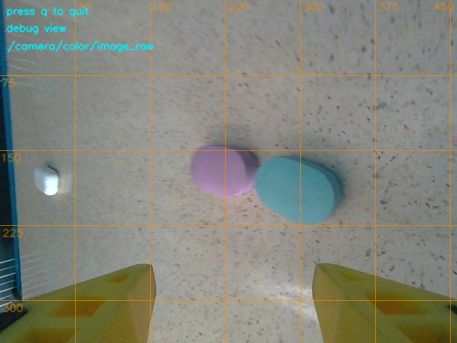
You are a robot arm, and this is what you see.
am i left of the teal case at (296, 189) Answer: Yes
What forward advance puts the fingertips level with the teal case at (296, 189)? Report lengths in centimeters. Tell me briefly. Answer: 9.5cm forward.
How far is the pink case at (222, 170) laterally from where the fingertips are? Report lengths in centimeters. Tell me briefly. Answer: I'd say 0.8cm left.
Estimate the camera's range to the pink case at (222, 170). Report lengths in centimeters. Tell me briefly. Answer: Its depth is about 22.4cm.
